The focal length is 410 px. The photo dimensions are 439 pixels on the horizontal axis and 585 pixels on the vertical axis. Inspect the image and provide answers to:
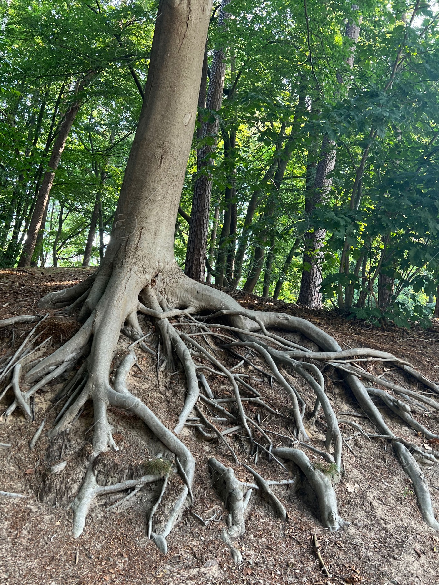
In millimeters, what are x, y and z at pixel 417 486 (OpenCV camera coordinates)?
(1923, 1896, 3986)

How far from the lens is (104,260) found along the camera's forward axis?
495cm

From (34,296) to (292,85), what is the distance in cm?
701

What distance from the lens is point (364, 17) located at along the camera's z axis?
9.13 meters

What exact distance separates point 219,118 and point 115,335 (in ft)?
17.7

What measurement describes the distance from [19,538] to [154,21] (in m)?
10.6

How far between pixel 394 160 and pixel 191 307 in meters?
4.38

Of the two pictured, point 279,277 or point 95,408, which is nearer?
point 95,408

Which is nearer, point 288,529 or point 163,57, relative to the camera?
point 288,529

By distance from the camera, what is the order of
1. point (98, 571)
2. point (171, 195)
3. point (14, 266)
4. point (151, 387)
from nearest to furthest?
point (98, 571) → point (151, 387) → point (171, 195) → point (14, 266)

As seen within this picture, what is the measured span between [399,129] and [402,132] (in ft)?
0.45

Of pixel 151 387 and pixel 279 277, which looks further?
pixel 279 277

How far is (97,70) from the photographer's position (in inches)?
357

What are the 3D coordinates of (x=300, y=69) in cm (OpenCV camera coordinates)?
(165, -457, 871)

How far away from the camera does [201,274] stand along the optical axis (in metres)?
8.44

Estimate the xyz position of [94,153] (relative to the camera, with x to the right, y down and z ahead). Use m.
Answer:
(-4.67, -5.16, 15.39)

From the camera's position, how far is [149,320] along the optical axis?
4.91 metres

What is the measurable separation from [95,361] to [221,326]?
5.56 ft

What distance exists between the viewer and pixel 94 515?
3.15m

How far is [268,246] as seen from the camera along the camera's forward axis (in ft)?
24.8

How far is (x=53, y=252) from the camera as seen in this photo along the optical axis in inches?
960

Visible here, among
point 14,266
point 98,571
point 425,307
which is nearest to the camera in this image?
point 98,571

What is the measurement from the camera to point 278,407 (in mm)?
4474
